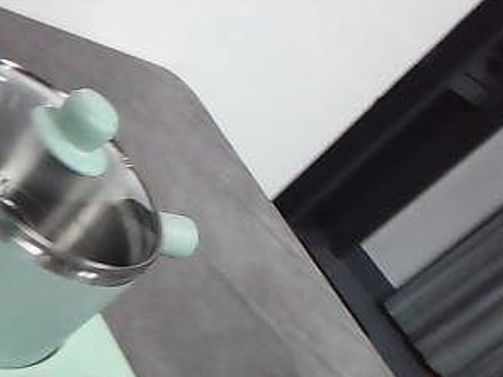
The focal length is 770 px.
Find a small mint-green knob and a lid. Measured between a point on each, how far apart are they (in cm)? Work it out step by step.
Small mint-green knob: pixel (77, 128), depth ≈ 39.9 cm
Lid: pixel (28, 151), depth ≈ 40.0 cm
Gap across the image ≈ 2.8 cm
Depth gap = 40.0 − 39.9 = 0.1 cm
Straight-line distance = √(gap across the image² + depth gap²) = √(2.8² + 0.1²) = 2.8 cm
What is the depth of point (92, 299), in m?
0.412
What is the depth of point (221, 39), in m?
1.112
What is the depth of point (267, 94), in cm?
129.0
